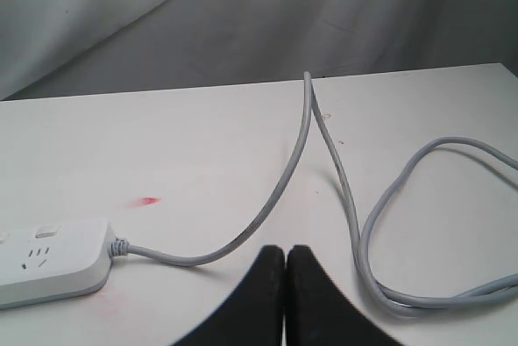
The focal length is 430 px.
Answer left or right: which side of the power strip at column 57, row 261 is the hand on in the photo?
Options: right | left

right

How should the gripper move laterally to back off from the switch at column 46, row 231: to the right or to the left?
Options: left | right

right

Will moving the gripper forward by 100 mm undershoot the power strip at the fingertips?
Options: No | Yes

Yes

